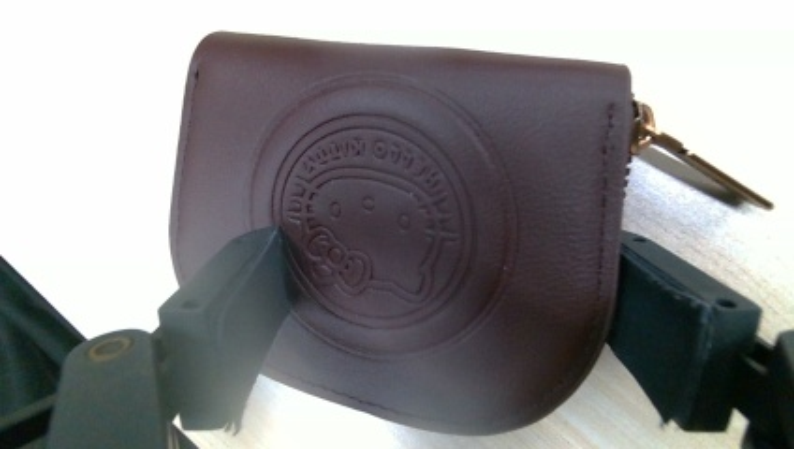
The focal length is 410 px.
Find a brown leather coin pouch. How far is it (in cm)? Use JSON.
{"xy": [427, 161], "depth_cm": 8.3}
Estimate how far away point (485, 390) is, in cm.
9.0
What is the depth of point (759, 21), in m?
0.083
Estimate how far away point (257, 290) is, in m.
0.074
